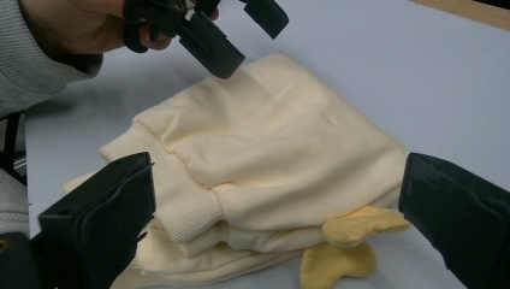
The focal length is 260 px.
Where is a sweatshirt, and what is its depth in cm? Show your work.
Pixel: (271, 134)
Endpoints: (208, 79), (276, 262)
Size in the image = √((276 - 208)² + (262 - 79)²) = 195 px
Physical size ≈ 13.5 cm
Distance = focal length · physical size / size in the image = 260 · 13.5 / 195 = 18.0 cm
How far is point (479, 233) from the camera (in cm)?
6.4
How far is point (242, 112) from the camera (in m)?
0.182
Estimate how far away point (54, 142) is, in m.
0.263
